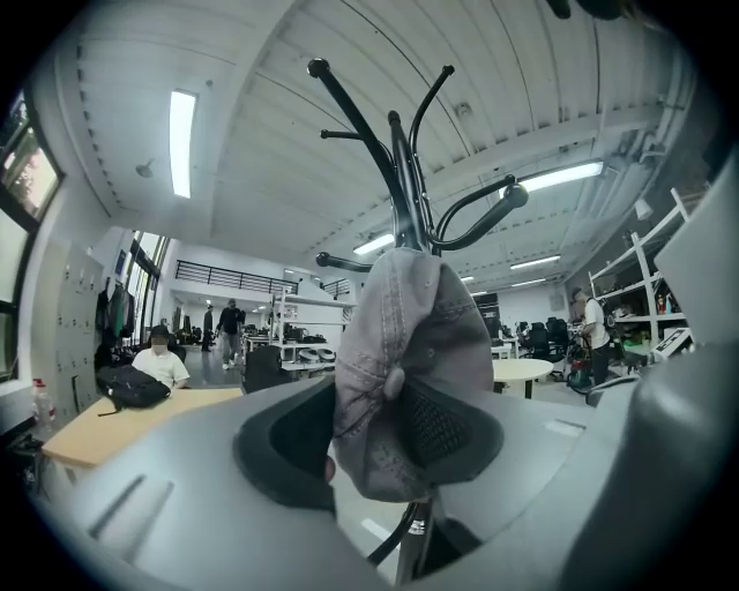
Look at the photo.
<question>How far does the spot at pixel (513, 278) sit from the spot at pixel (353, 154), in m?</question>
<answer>5.386 meters.</answer>
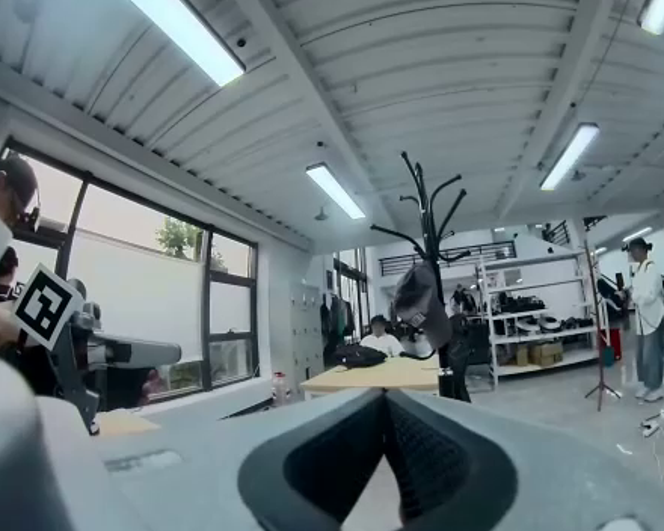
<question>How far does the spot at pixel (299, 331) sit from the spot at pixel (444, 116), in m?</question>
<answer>3.307 meters.</answer>
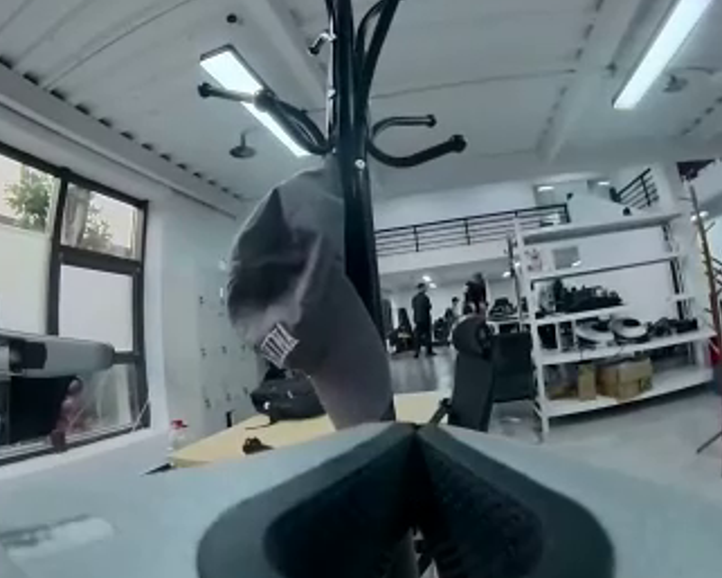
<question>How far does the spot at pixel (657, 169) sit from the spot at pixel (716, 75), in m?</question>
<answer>1.300 meters.</answer>
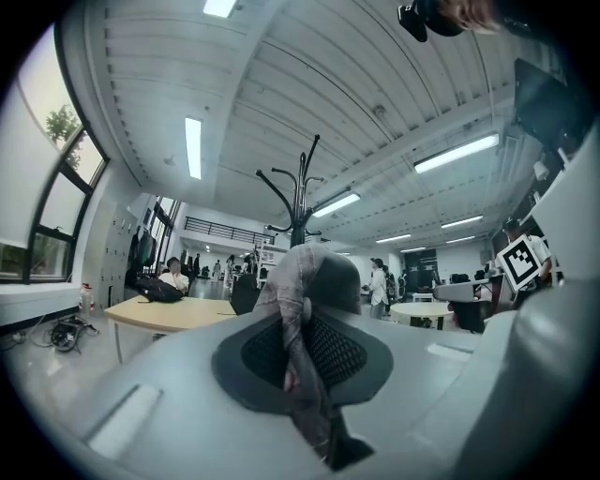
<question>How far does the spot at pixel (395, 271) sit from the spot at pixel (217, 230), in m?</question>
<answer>6.487 meters.</answer>
